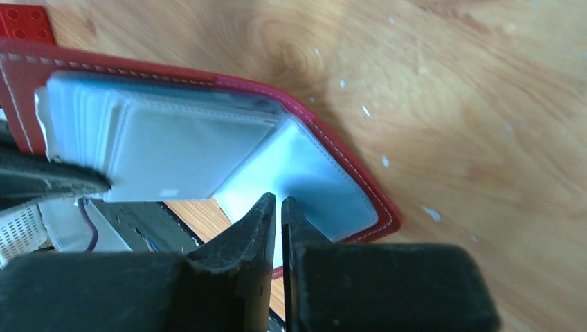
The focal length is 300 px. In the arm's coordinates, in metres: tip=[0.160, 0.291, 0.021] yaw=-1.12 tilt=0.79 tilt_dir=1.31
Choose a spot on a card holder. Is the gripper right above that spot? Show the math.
Card holder: at (31, 60)
Spot straight below the gripper: (289, 193)
Error right in the picture ≈ -0.023 m
Error up in the picture ≈ 0.070 m
Picture right, in the arm's axes = (cos(yaw), sin(yaw)) = (cos(-1.12), sin(-1.12)) = (0.436, -0.900)
Picture up, in the arm's axes = (-sin(yaw), cos(yaw)) = (0.900, 0.436)
Move = error right · picture right + error up · picture up = -0.023 · (0.436, -0.900) + 0.070 · (0.900, 0.436) = (0.053, 0.051) m
New position = tip + move = (0.160, 0.291) + (0.053, 0.051) = (0.213, 0.342) m
Distance to move = √(0.053² + 0.051²) = 0.074 m
Lined up (within 0.02 m)? 0.074 ≥ 0.02, so no
